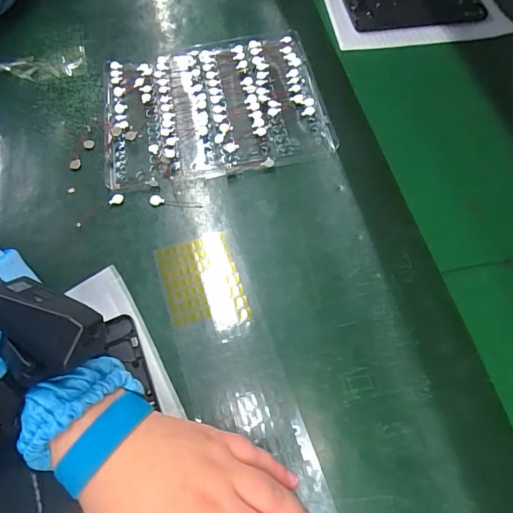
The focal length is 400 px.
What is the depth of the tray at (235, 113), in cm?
41.3
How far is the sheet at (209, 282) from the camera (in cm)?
32.9
